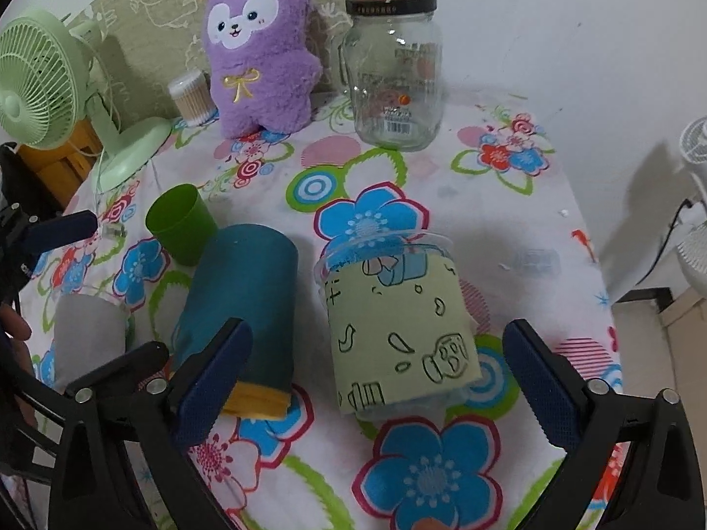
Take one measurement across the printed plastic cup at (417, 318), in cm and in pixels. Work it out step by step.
Actual size ≈ 5.8 cm
Edge pixels: (331, 334), (466, 310)
Apparent size = √((466 − 331)² + (334 − 310)²) = 137 px
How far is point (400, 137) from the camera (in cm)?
25.6
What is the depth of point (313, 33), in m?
0.308
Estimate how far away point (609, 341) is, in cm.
14.9
